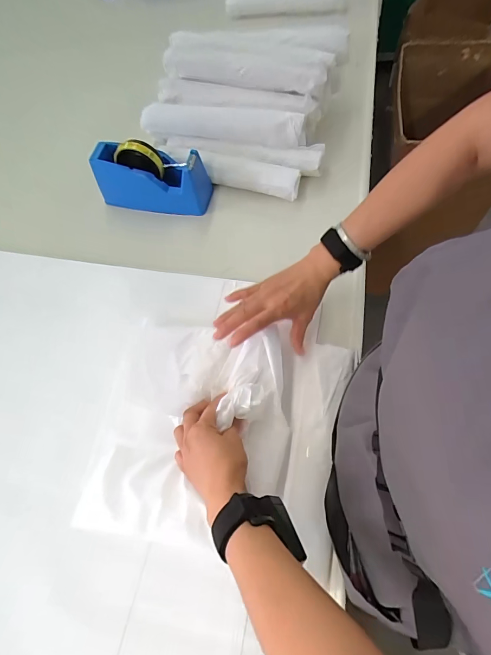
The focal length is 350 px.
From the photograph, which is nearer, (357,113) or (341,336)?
(341,336)

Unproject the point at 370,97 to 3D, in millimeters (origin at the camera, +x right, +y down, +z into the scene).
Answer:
(262, -481, 731)

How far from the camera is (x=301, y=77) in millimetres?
566

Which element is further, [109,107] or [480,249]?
[109,107]

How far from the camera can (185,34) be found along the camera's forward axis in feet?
1.830

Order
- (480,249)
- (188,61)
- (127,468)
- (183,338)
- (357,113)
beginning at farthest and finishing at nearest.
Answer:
(357,113) > (188,61) > (183,338) > (127,468) > (480,249)

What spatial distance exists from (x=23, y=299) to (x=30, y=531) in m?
0.351

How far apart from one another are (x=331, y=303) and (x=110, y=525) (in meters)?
0.411

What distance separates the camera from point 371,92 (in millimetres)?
732

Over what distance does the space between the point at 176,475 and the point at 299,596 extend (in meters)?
0.213

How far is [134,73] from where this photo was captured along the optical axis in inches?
36.78

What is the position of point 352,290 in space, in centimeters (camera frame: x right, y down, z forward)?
(15.4, -5.3, 50.3)

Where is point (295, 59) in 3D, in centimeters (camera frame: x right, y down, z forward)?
(8.1, -43.4, 56.7)

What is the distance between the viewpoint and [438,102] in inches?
38.47

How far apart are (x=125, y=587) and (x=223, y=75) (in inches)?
29.37

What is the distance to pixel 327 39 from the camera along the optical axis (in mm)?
584

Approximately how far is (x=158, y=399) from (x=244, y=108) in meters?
0.493

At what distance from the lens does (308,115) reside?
0.584 m

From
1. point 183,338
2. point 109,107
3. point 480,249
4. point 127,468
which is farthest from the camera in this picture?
point 109,107

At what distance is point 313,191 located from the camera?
62.2 cm

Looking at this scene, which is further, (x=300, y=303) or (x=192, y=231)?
(x=192, y=231)

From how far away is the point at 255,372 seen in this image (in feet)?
1.471

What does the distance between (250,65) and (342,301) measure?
0.412 m
